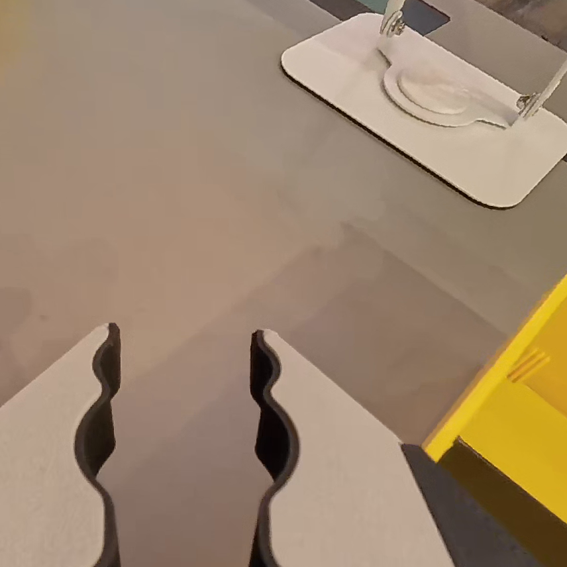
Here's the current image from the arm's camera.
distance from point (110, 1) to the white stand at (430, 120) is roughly 286 mm
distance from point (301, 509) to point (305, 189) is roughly 336 mm
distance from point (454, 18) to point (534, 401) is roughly 456 mm
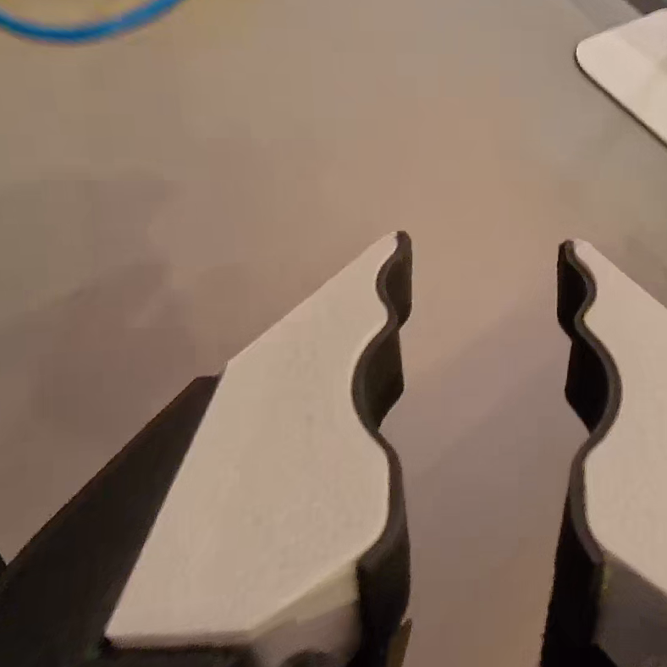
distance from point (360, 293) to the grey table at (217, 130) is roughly 316 mm
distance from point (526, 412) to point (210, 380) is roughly 257 mm
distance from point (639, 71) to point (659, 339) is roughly 490 mm
